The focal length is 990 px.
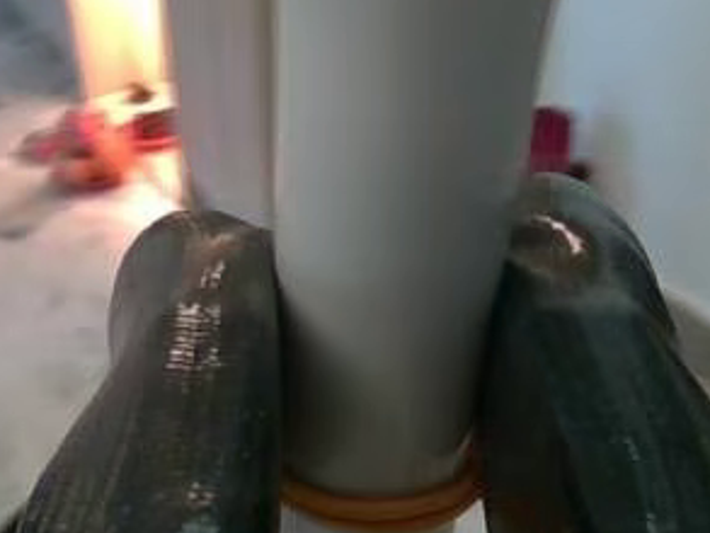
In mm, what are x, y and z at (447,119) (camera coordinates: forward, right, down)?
(73, 7, -11)

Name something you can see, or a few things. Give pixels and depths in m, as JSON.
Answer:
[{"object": "long dustpan handle", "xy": [398, 112], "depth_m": 0.072}]

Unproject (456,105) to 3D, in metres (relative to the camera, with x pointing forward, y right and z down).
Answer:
(0.072, 0.007, -0.012)

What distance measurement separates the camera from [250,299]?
0.079 meters

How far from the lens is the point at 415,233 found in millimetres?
76

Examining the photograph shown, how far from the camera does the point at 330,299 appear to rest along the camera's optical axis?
0.080 m

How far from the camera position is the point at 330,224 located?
0.253 feet

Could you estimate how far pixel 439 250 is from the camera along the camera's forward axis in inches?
3.05

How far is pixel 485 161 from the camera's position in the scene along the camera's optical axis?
0.076 meters

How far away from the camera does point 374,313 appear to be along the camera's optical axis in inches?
3.14

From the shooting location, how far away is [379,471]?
0.090m
